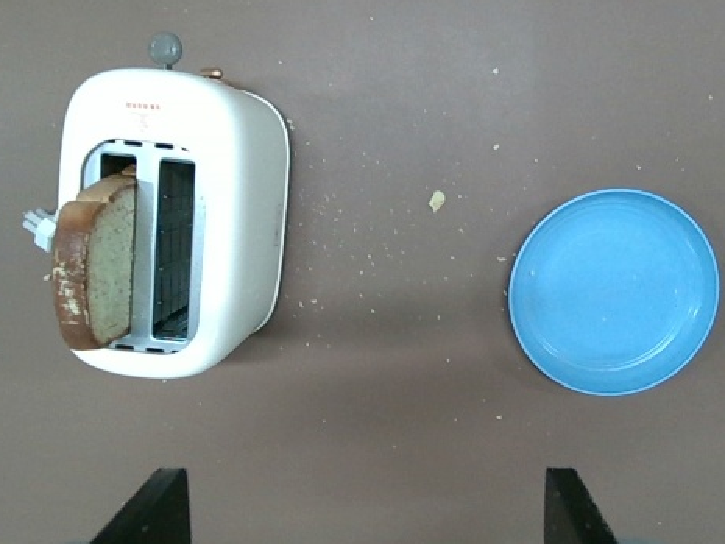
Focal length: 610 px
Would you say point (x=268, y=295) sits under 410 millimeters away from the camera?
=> no
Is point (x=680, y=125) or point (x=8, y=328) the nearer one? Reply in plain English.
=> Going with point (x=680, y=125).
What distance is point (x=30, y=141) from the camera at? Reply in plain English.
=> I'd estimate 592 millimeters.
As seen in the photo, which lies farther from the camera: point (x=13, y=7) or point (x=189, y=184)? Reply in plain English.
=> I'd go with point (x=13, y=7).
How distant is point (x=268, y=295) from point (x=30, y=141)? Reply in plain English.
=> About 277 millimeters apart.
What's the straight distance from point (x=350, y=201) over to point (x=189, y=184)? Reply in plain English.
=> Approximately 156 millimeters.
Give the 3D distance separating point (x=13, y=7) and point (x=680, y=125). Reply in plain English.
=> Looks like 631 millimeters.
